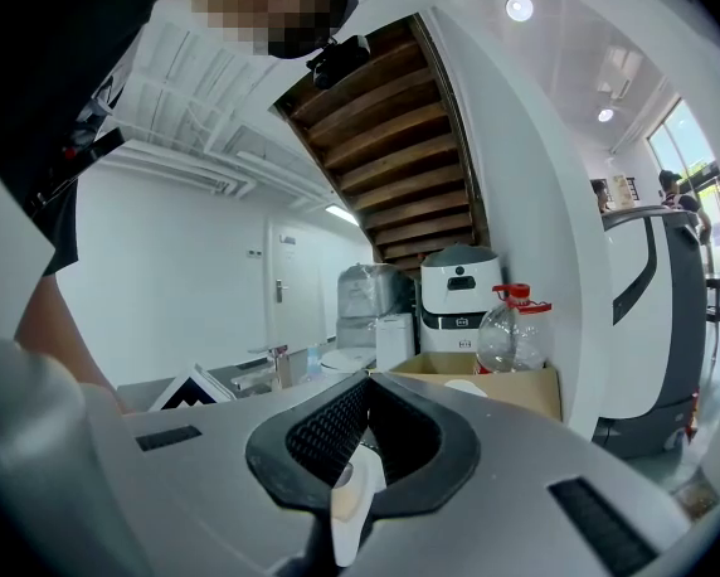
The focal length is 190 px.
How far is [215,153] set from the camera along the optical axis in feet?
4.345

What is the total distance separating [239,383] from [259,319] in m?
2.254

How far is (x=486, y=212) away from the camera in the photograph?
1.743 meters

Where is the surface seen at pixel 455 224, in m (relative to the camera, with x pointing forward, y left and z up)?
(1.785, -0.987, 0.658)

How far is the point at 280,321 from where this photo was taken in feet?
8.458

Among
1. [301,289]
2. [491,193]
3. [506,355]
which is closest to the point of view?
[506,355]

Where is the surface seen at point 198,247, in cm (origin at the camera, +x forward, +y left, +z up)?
(177.3, 182.6, 43.7)

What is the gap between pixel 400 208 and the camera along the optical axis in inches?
74.00

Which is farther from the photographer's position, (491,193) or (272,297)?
(272,297)

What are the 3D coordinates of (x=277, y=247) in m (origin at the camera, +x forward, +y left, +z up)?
(2.606, 1.192, 0.580)

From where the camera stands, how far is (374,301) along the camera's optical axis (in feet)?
4.669

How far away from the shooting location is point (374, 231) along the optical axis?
7.395ft

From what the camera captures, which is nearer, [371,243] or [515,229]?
[515,229]

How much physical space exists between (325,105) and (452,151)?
3.594 ft

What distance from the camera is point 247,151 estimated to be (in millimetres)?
1477

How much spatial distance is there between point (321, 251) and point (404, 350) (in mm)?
2709

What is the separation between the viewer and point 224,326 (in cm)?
198.7

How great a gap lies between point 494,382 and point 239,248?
2673mm

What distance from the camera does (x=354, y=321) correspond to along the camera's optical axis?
4.838 feet

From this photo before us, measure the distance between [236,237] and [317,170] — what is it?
52.40 inches

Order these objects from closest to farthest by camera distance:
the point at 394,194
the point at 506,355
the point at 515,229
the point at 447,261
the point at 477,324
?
the point at 506,355 < the point at 515,229 < the point at 477,324 < the point at 447,261 < the point at 394,194

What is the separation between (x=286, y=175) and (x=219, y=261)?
1272 mm

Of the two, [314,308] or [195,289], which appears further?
[314,308]
